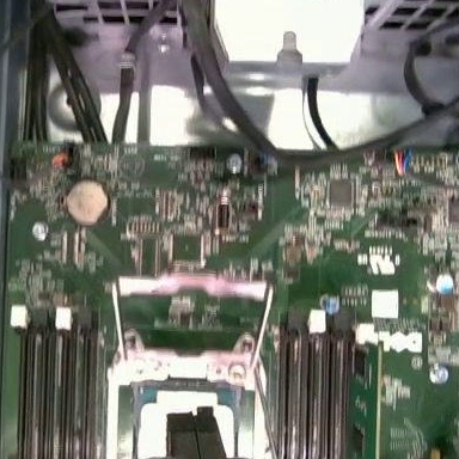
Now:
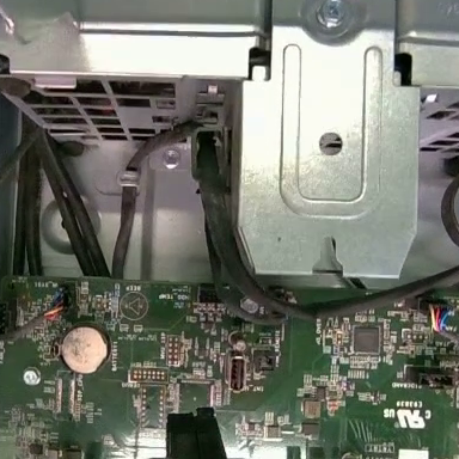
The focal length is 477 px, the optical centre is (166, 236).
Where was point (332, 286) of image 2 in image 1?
[310, 150]
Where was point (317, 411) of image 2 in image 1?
[297, 257]
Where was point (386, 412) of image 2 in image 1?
[360, 259]
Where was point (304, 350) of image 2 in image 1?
[284, 204]
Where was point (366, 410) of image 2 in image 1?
[341, 257]
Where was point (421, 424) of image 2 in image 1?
[391, 270]
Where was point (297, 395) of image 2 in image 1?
[278, 243]
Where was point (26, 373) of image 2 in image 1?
[35, 227]
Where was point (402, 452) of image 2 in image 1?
[374, 293]
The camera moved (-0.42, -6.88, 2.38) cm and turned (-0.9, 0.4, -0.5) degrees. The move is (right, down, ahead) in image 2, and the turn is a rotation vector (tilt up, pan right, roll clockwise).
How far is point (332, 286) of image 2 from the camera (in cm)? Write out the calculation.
In image 1: (310, 150)
Lens distortion: small
With the camera's turn undone = (310, 150) rotated by (0.9, -0.4, 0.5) degrees = (308, 144)
Shift in y = 144 - 286 = -142 px
Pixels from centre = 144 - 236 = -92 px
Depth = (focal length * move down - pixels from centre * move ahead) / shift = (477 * (-6.88) - (-92) * 2.38) / (-142) = (-3281.76 - (-218.96)) / (-142) = -3062.8 / (-142) = 21.6 cm
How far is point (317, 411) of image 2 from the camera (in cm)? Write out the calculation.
In image 1: (297, 257)
Lens distortion: small
With the camera's turn undone = (297, 257) rotated by (0.9, -0.4, 0.5) degrees = (293, 251)
Shift in y = 251 - 411 = -160 px
Pixels from centre = 251 - 236 = 15 px
Depth = (focal length * move down - pixels from centre * move ahead) / shift = (477 * (-6.88) - 15 * 2.38) / (-160) = (-3281.76 - 35.7) / (-160) = -3317.46 / (-160) = 20.7 cm
